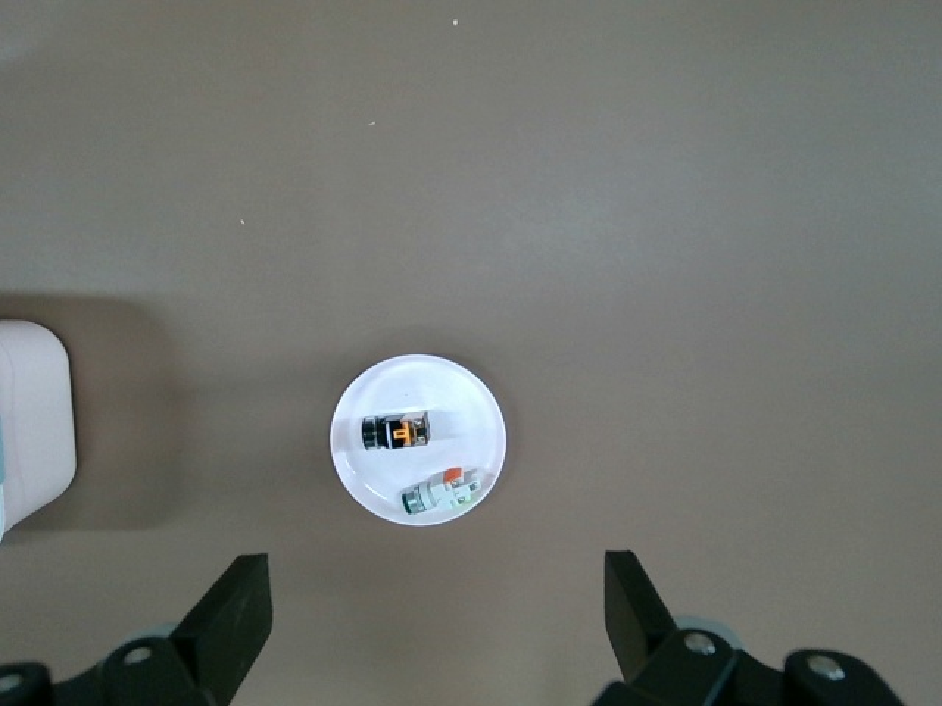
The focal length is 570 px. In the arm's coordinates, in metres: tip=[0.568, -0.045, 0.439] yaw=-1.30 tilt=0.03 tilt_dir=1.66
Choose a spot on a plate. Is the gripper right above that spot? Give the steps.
Plate: at (406, 383)
Where the gripper would land: (471, 365)
Offset right in the picture ≈ -0.068 m
Offset up in the picture ≈ -0.017 m
Picture right, in the arm's axes = (cos(yaw), sin(yaw)) = (cos(-1.30), sin(-1.30)) = (0.267, -0.964)
Picture up, in the arm's axes = (-sin(yaw), cos(yaw)) = (0.964, 0.267)
Move = offset right × picture right + offset up × picture up = -0.068 × (0.267, -0.964) + (-0.017) × (0.964, 0.267) = (-0.035, 0.061) m
New position = tip + move = (0.568, -0.045) + (-0.035, 0.061) = (0.533, 0.016) m
Distance to move = √((-0.035)² + 0.061²) = 0.070 m
Lined up (within 0.02 m)? 0.070 ≥ 0.02, so no
